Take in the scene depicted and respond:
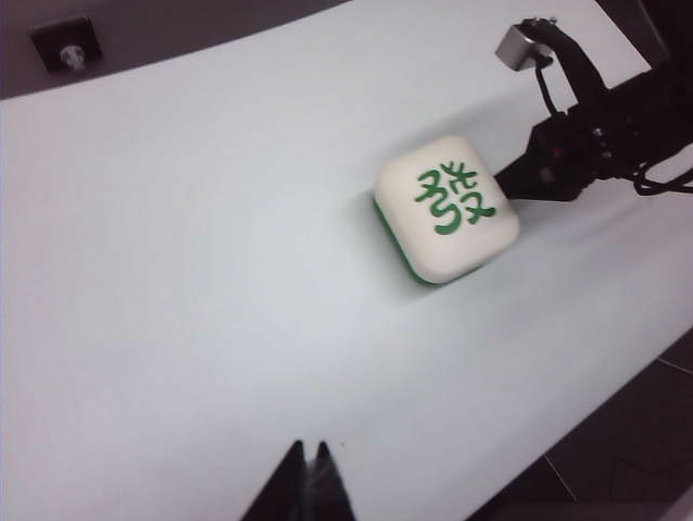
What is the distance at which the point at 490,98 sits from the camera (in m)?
0.483

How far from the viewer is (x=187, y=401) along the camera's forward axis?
1.104 feet

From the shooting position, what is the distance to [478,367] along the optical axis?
383 mm

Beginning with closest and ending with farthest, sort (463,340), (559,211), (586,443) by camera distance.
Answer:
(463,340), (559,211), (586,443)

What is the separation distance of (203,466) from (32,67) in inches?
28.31

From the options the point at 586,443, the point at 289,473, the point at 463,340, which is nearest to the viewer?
the point at 289,473

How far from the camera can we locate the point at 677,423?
3.362 ft

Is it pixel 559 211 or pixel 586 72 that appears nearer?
pixel 586 72

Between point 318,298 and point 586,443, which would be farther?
point 586,443

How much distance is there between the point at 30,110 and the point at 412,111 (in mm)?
315

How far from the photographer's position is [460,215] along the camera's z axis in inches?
14.45

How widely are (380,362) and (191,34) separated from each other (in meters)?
0.746

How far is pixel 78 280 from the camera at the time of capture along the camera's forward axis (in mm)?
352

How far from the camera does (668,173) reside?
492 millimetres

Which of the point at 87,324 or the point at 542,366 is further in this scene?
the point at 542,366

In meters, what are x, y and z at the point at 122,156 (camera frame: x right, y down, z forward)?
(-0.175, -0.081, 0.390)

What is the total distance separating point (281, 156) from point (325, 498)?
36.4 cm

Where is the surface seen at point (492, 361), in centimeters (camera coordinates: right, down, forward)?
(11.5, 8.0, 38.7)

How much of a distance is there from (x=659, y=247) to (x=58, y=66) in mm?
863

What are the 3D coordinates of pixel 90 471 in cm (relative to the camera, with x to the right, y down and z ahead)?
(-15.9, 13.1, 31.1)

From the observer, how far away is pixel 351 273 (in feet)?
1.282

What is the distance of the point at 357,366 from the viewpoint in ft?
1.197

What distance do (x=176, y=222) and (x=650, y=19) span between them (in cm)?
34.2
